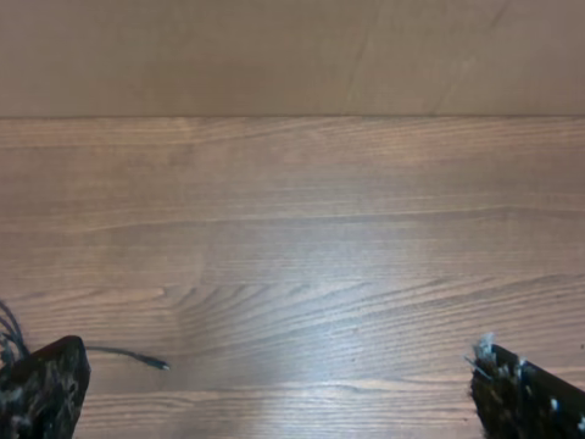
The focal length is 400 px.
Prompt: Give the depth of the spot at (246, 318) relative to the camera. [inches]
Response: About 19.6 in

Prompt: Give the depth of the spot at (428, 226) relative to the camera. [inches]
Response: About 22.1 in

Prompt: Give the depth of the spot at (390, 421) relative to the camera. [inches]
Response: About 18.6 in

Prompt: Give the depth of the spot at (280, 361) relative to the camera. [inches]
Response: About 19.0 in

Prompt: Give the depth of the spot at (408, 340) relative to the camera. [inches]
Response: About 19.9 in

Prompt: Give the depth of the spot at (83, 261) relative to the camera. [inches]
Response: About 19.8 in

